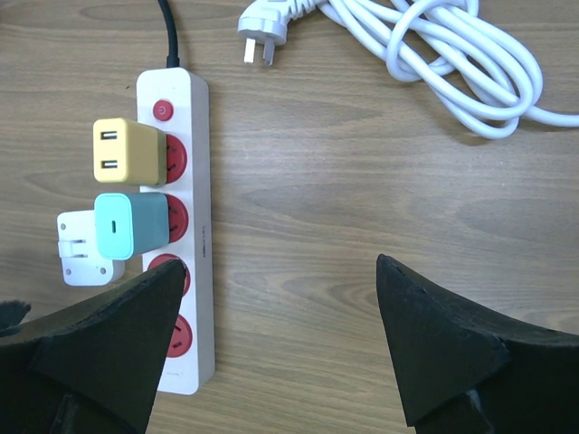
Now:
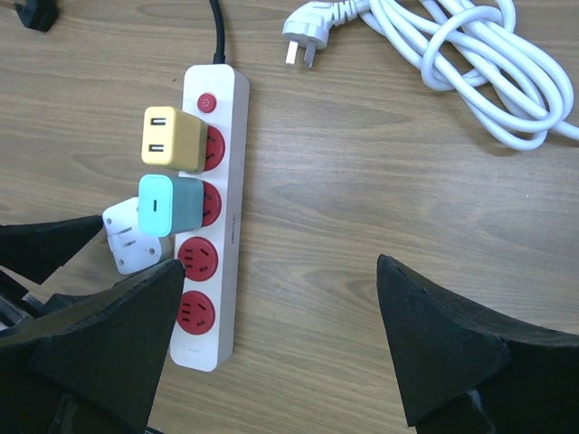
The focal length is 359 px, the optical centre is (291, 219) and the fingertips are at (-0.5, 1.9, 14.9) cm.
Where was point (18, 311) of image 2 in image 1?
out of view
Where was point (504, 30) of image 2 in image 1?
[467, 14]
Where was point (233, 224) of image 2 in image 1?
[203, 237]
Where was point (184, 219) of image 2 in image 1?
[148, 237]
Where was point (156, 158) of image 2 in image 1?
[109, 175]
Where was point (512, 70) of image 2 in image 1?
[479, 56]
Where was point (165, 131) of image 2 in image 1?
[117, 145]
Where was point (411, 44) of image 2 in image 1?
[373, 35]
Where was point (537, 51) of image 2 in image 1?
[503, 35]
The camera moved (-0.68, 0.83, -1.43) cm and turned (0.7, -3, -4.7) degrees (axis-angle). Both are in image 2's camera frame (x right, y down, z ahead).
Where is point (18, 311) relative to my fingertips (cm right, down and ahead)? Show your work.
Same point in image 1: out of view, so can't triangulate
Depth by eye ≈ 21.0 cm
Right of the camera ≈ -16.2 cm
Down from the camera ≈ 5.5 cm
From the fingertips = (right, down, depth) − fingertips = (-16.2, 5.5, 21.0) − (-0.5, 1.9, 14.9) = (-15.7, 3.6, 6.1) cm
Would closing now pinch that exact spot? no
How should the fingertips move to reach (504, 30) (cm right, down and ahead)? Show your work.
Same point in image 1: (467, 14)
Lens distortion: small
Corrected for the turn = (467, 14) rotated by (-0.7, 3, 4.7) degrees = (506, 30)
Disparity in x = 506 − 504 = 2 px, too small to triangulate
Depth by eye ≈ 22.6 cm
Right of the camera ≈ 13.6 cm
Down from the camera ≈ -12.1 cm
From the fingertips = (right, down, depth) − fingertips = (13.6, -12.1, 22.6) − (-0.5, 1.9, 14.9) = (14.1, -14.0, 7.7) cm
Would closing now pinch that exact spot? no
